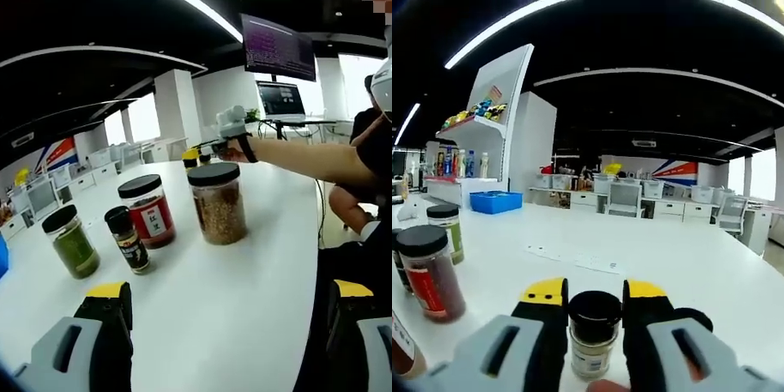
quick q: the red-labelled jar located at <147, 212> farther from cam than the small dark bottle located at <127, 240>? Yes or no?
yes
quick q: the brown grain jar located at <219, 204> farther from cam than the white table located at <232, 314>? Yes or no?
yes
quick q: pixel <213, 161> farther from cam than pixel <134, 129>? Yes or no?
no
